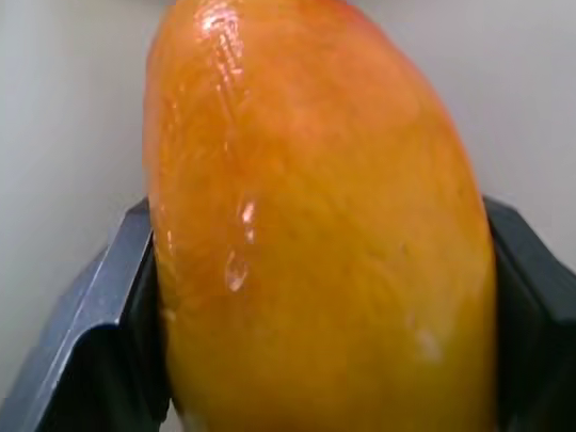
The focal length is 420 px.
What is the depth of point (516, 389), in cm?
6.1
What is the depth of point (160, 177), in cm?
6.3
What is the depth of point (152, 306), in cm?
6.2
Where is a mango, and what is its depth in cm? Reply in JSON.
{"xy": [321, 218], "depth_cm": 5.5}
